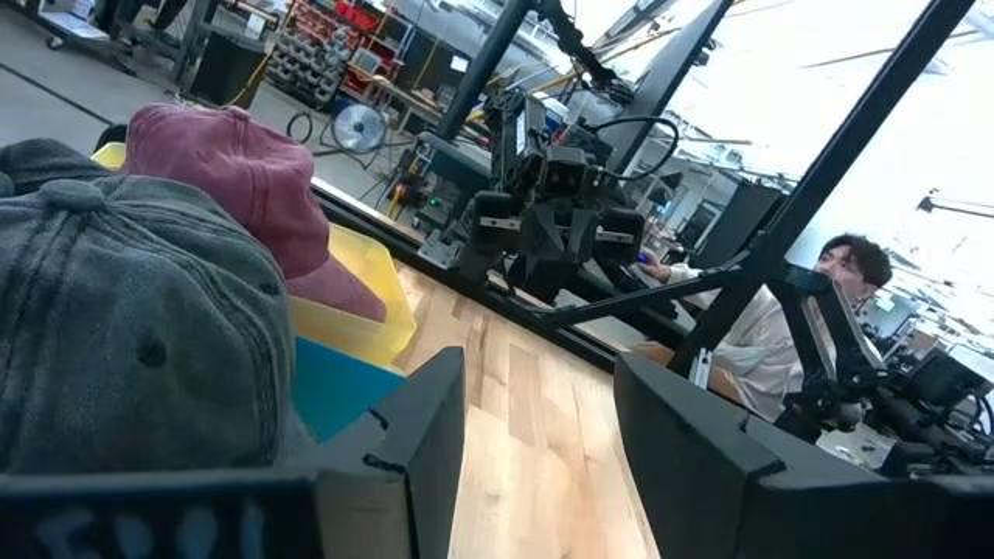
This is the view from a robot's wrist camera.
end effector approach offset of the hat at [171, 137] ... 8.0 in.
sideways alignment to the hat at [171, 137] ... Left 8.0 in.
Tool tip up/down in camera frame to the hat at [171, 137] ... Up.
